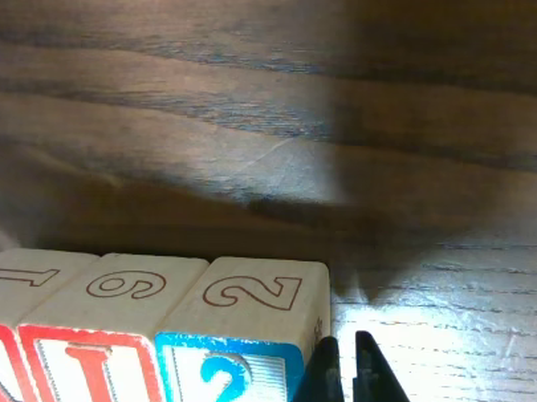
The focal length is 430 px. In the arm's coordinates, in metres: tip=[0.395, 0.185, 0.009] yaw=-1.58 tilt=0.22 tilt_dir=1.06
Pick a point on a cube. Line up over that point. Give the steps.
Cube: at (89, 332)
Spot straight below the gripper: (343, 328)
Error right in the picture ≈ -0.045 m
Error up in the picture ≈ 0.015 m
Picture right, in the arm's axes = (cos(yaw), sin(yaw)) = (cos(-1.58), sin(-1.58)) = (-0.009, -1.000)
Picture up, in the arm's axes = (-sin(yaw), cos(yaw)) = (1.000, -0.009)
Move = error right × picture right + error up × picture up = -0.045 × (-0.009, -1.000) + 0.015 × (1.000, -0.009) = (0.015, 0.045) m
Target = tip + move = (0.395, 0.185) + (0.015, 0.045) = (0.410, 0.230) m
Distance to move = √(0.015² + 0.045²) = 0.047 m
Already lined up (within 0.02 m)? 0.047 ≥ 0.02, so no
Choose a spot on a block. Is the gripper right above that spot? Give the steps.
Block: at (245, 327)
Spot straight below the gripper: (343, 328)
Error right in the picture ≈ -0.014 m
Error up in the picture ≈ 0.016 m
Picture right, in the arm's axes = (cos(yaw), sin(yaw)) = (cos(-1.58), sin(-1.58)) = (-0.009, -1.000)
Picture up, in the arm's axes = (-sin(yaw), cos(yaw)) = (1.000, -0.009)
Move = error right × picture right + error up × picture up = -0.014 × (-0.009, -1.000) + 0.016 × (1.000, -0.009) = (0.016, 0.014) m
Target = tip + move = (0.395, 0.185) + (0.016, 0.014) = (0.411, 0.199) m
Distance to move = √(0.016² + 0.014²) = 0.021 m
Lined up (within 0.02 m)? 0.021 ≥ 0.02, so no
